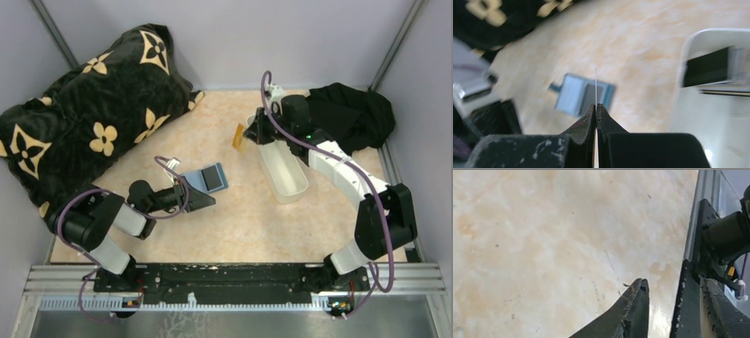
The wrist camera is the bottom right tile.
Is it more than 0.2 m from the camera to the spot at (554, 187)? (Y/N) Y.
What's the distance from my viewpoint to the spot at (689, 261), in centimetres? 47.4 cm.
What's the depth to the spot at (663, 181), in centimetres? 52.0 cm.
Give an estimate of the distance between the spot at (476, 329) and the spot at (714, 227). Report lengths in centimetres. 38.2 cm.
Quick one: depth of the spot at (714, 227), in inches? 20.3 in.
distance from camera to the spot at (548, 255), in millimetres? 290 mm.
